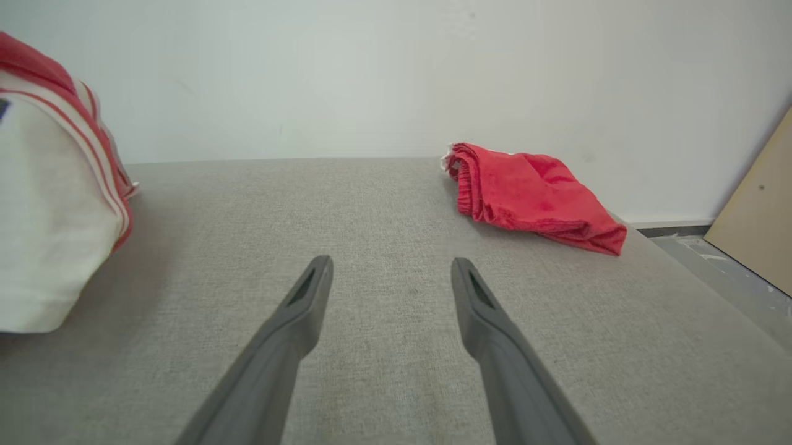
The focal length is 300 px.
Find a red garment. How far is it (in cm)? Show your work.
Pixel: (523, 193)
Opposite edges: (449, 172), (608, 213)
Size in pixels = sqrt((608 - 449)^2 + (213 - 172)^2) = 164 px
Real size: about 16.3 cm
Distance from the camera = focal length * real size / size in pixels = 300 * 16.3 / 164 = 29.8 cm
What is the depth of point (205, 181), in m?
0.325
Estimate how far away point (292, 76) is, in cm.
53.7
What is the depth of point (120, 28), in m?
0.460
